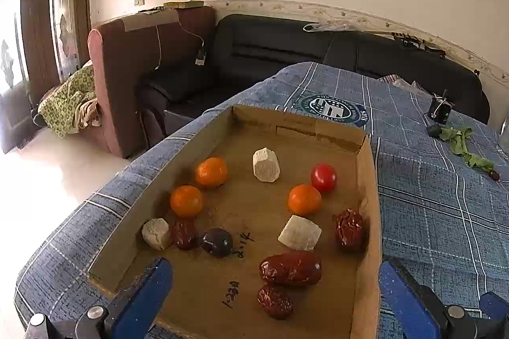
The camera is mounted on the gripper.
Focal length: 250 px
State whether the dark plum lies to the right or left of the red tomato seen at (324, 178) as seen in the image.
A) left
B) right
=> A
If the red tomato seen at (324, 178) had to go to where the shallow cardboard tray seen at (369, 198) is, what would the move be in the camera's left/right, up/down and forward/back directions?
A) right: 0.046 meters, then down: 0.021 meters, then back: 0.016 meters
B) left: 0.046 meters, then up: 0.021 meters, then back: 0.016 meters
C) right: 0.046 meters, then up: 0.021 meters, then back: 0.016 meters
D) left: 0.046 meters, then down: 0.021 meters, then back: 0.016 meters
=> A
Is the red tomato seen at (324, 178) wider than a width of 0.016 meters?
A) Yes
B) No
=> A
